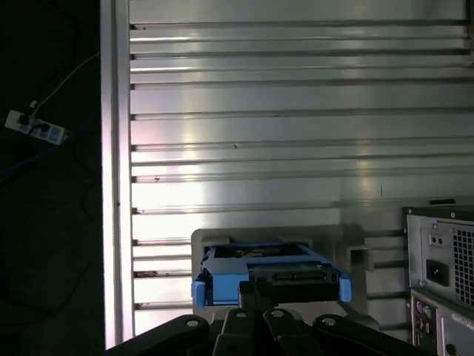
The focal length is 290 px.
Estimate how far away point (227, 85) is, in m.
0.379
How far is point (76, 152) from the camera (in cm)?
118.2
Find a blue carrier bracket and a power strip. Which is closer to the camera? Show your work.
Blue carrier bracket: pixel (301, 276), depth ≈ 21.9 cm
Power strip: pixel (55, 135), depth ≈ 117.3 cm
Comparison: 21.9 < 117.3
Closer: blue carrier bracket
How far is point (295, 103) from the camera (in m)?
0.379
